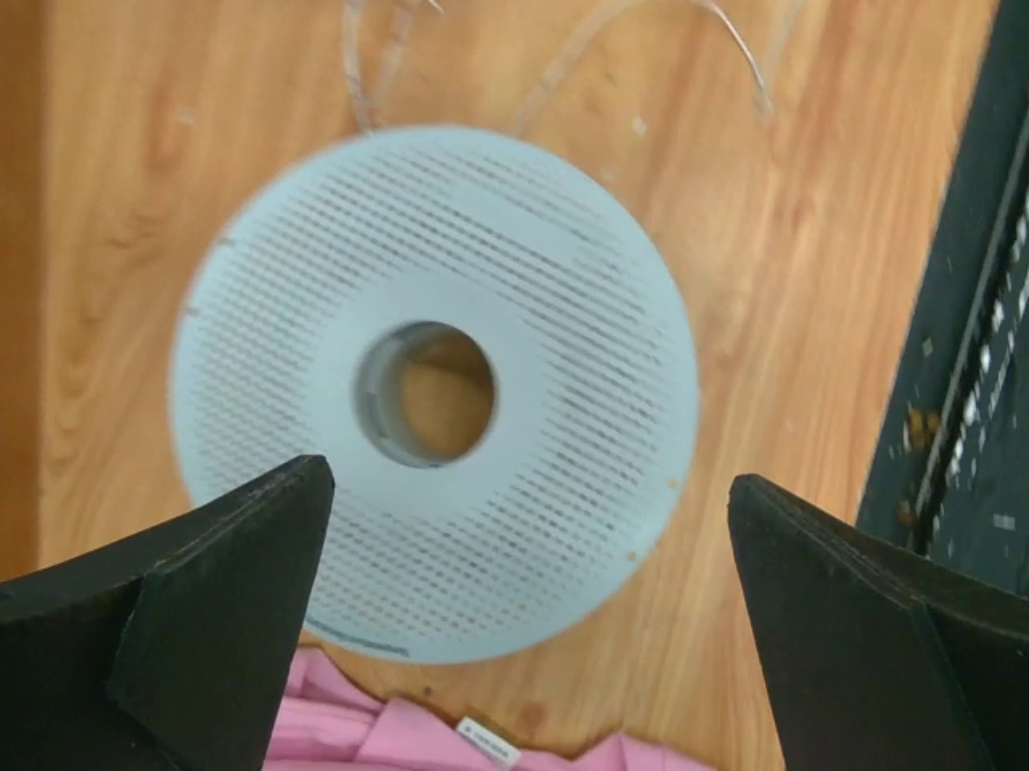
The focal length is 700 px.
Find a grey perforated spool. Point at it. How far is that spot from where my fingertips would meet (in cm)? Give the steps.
Where the fingertips would meet: pixel (528, 479), depth ≈ 14.9 cm
Grey perforated spool: pixel (436, 225), depth ≈ 25.7 cm
Ahead = object depth − fingertip depth = 25.7 − 14.9 = 10.8 cm
Right of the fingertips ≈ -3.4 cm
Down from the fingertips ≈ -8.0 cm
Total distance = √(ahead² + right² + down²) = √(10.8² + (-3.4)² + (-8.0)²) = 13.9 cm
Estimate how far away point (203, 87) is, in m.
0.335
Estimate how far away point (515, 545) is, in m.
0.256
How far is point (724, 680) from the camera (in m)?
0.312
